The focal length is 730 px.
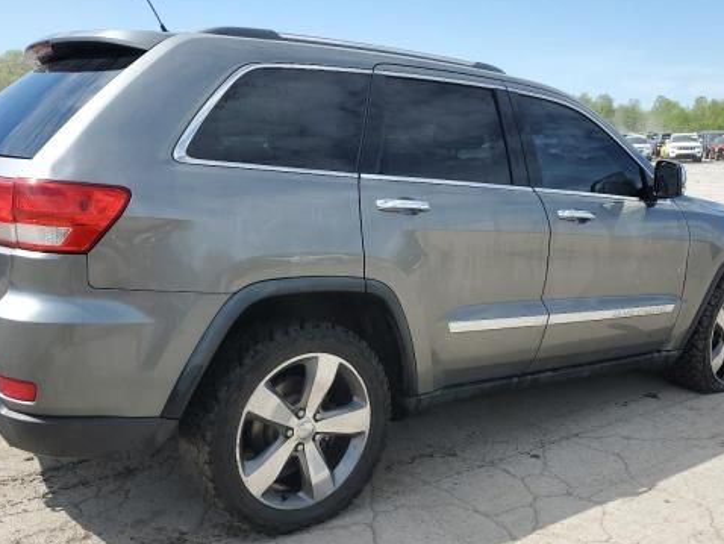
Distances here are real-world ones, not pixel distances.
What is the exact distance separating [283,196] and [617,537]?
1.87m

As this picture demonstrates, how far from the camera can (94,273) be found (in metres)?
2.31

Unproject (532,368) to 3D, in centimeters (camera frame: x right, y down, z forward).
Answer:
(85, 48, 360)

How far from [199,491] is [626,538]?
169cm

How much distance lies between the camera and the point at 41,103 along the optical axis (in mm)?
2708

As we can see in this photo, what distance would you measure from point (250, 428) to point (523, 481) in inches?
52.5

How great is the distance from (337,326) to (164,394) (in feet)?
2.38

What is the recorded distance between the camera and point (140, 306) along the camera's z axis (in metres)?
2.37

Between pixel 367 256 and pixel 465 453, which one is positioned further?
pixel 465 453

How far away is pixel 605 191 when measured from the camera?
151 inches

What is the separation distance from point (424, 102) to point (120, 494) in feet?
7.04

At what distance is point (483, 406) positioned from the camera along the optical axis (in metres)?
4.31

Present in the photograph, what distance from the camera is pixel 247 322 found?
8.99ft

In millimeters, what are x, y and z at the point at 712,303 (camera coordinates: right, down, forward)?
(2148, 195, 4434)

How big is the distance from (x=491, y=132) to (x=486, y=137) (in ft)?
0.14

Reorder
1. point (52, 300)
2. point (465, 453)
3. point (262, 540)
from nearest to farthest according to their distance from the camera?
point (52, 300), point (262, 540), point (465, 453)

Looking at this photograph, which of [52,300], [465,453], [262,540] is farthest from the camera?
[465,453]

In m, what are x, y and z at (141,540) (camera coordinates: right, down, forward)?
(-0.84, 1.03, 2.77)

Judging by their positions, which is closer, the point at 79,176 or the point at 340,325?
the point at 79,176

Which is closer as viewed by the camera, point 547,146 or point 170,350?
point 170,350

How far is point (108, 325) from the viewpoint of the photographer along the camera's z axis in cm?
232

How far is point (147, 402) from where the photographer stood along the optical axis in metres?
2.44

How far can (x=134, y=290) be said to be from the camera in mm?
2362
